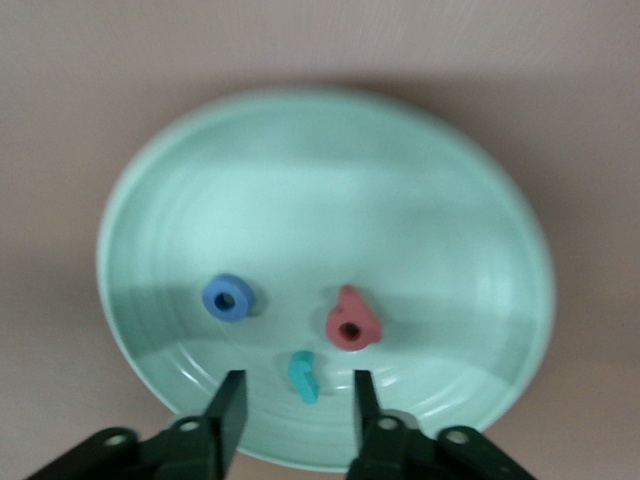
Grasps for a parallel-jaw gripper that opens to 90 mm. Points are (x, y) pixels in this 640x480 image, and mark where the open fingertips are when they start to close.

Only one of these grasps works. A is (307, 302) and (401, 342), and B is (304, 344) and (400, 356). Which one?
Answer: A

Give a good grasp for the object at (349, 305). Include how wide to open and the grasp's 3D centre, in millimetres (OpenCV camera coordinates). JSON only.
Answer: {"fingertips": [[305, 316], [405, 328]], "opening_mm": 50, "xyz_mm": [16, 39, 194]}

